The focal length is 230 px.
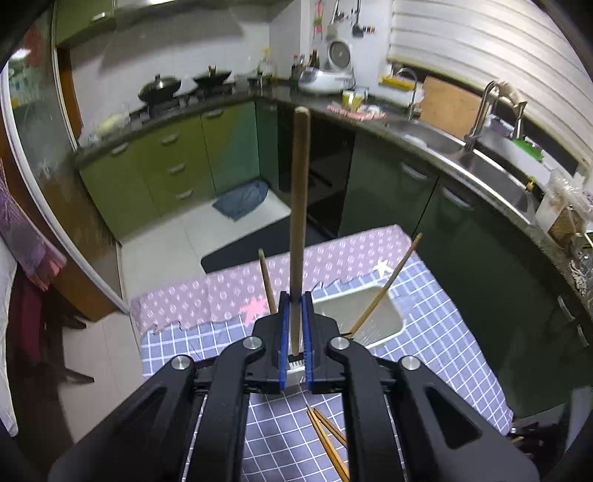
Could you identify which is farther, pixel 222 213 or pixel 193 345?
pixel 222 213

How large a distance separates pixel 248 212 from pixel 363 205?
906 millimetres

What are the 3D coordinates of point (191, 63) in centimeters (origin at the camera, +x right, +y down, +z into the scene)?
(-81.6, -143.9, 125.4)

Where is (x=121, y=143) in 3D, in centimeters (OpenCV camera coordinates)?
(-103.1, -59.7, 96.9)

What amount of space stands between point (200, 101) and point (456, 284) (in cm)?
172.8

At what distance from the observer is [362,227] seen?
1129mm

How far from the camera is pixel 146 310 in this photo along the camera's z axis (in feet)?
1.201

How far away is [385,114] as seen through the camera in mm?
945

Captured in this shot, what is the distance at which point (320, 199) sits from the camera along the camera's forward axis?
4.350 feet

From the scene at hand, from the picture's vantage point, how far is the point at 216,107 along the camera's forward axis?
3.992 ft

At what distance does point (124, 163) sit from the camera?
1.062 meters

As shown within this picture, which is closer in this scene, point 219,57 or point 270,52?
point 219,57

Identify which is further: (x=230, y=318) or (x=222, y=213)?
(x=222, y=213)

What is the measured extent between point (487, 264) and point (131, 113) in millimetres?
2288

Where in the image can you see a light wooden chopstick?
(299, 207)

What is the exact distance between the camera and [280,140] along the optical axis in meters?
1.356

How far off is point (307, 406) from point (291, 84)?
183.3 centimetres

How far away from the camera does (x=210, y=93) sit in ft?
4.174
